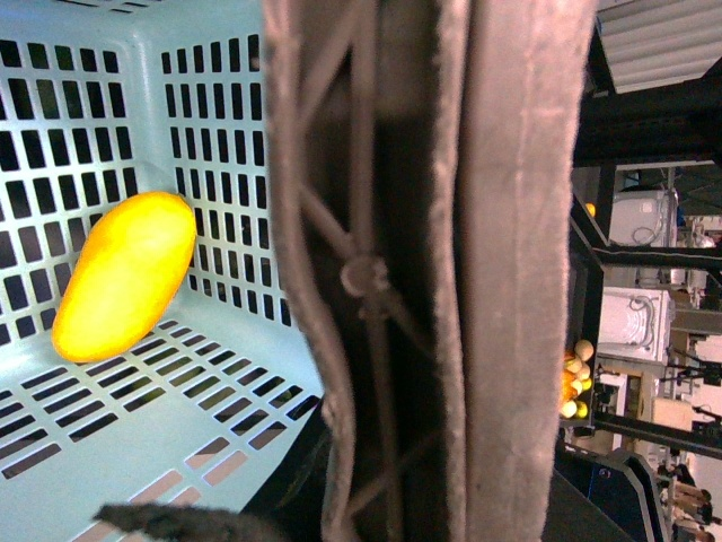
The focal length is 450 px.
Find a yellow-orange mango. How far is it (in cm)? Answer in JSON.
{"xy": [123, 278], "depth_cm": 26.6}
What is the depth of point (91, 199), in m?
0.285
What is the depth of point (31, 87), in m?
0.245
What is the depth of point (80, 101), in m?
0.266
